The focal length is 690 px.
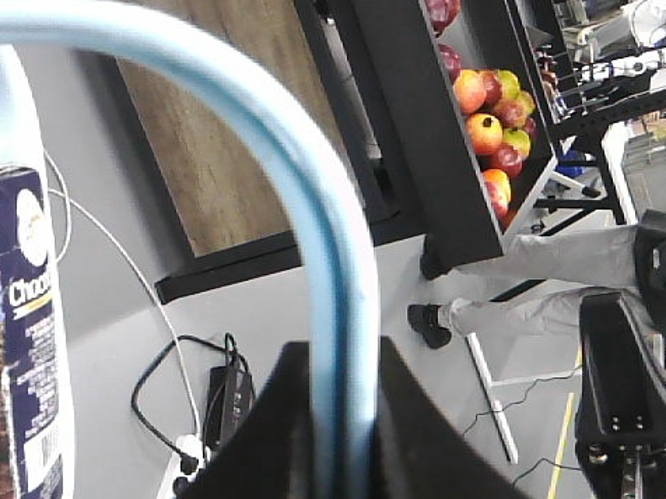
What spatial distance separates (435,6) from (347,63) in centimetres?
19.8

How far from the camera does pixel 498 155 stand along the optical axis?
1262 mm

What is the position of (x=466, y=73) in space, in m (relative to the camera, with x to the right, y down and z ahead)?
(0.233, -0.308, 1.193)

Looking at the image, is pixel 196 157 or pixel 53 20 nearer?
pixel 53 20

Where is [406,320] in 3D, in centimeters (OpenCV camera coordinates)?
(28.2, 27.4, 266.6)

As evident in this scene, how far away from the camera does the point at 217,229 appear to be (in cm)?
137.8

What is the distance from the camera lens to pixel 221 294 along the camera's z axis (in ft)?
5.199

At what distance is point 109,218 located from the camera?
1.347 meters

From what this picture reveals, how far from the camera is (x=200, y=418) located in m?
1.420

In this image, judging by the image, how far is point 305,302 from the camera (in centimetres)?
188.3

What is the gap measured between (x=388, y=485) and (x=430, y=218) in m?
1.045

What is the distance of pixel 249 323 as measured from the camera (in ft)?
5.423

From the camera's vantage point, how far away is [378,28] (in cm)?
103.2

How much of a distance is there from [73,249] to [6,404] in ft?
3.669

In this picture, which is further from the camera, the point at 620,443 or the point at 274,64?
the point at 274,64

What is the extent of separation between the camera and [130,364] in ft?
4.303

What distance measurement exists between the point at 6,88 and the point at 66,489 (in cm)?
13.8

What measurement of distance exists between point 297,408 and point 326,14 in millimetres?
1062

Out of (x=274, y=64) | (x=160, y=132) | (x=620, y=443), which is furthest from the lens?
(x=160, y=132)

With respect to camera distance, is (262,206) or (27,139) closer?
(27,139)

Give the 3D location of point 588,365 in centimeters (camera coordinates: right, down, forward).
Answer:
(13.7, 6.2, 37.8)

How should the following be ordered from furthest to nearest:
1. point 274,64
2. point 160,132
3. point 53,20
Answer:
1. point 160,132
2. point 274,64
3. point 53,20

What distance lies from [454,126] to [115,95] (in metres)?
0.756
